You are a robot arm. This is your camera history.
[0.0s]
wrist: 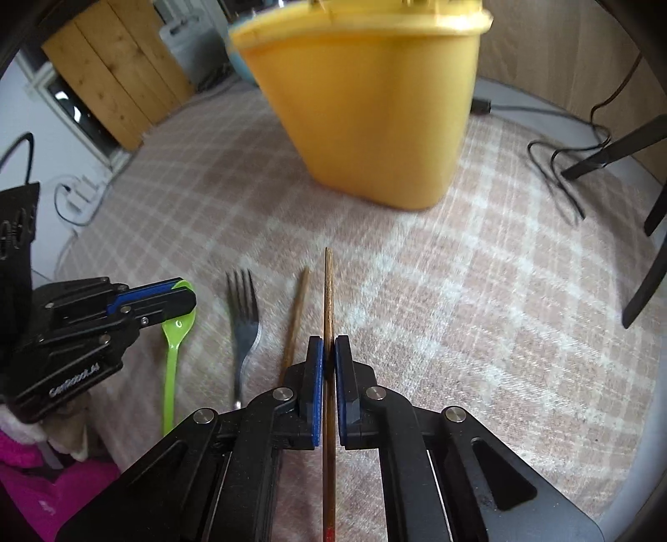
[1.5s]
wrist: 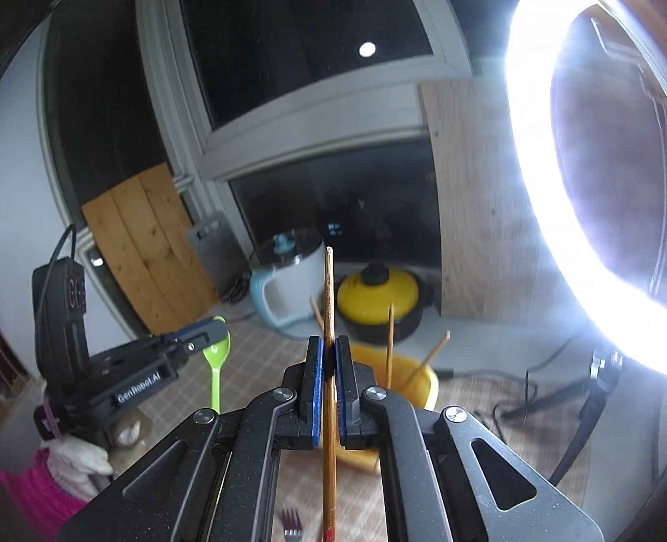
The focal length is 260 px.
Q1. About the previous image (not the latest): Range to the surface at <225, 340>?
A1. Along the camera's viewing axis, the surface at <225, 340> is 171 mm out.

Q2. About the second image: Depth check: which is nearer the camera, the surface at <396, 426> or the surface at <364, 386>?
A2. Of the surface at <396, 426> and the surface at <364, 386>, the camera is closer to the surface at <396, 426>.

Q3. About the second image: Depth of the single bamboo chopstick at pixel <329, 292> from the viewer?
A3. Measured from the camera, the single bamboo chopstick at pixel <329, 292> is 148 mm away.

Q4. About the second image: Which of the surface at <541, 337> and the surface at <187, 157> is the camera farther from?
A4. Of the surface at <541, 337> and the surface at <187, 157>, the camera is farther from the surface at <187, 157>.

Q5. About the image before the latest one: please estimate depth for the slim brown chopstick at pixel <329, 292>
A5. The slim brown chopstick at pixel <329, 292> sits 148 mm from the camera.

